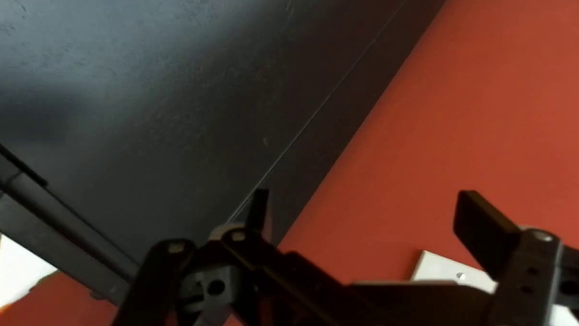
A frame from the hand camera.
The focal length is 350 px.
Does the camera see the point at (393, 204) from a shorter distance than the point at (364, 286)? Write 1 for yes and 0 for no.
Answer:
0
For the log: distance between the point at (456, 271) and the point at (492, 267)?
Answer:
206mm
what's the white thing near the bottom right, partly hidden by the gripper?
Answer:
it looks like a flat white plate with a small screw in it, maybe a wall switch or outlet cover.
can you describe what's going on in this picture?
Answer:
it's a tilted close-up from a gripper's camera, with black gripper parts along the bottom edge. a big dark, scuffed flat panel fills the upper left, and a plain red-orange surface takes up the right side. bits of white show near the bottom right and at the lower left edge.
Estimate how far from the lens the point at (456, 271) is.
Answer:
313mm
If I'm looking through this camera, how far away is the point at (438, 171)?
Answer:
389mm
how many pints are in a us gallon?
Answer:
8 pints
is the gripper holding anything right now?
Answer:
nothing that i can see
